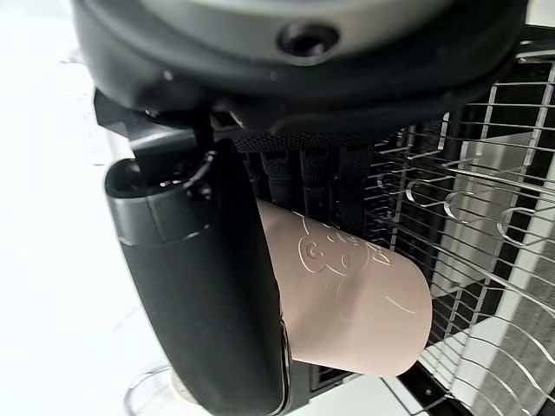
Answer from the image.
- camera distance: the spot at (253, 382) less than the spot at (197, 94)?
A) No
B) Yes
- A
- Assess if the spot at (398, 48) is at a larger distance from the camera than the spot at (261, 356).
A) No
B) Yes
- A
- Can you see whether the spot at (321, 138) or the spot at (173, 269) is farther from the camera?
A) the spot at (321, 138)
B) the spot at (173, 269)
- A
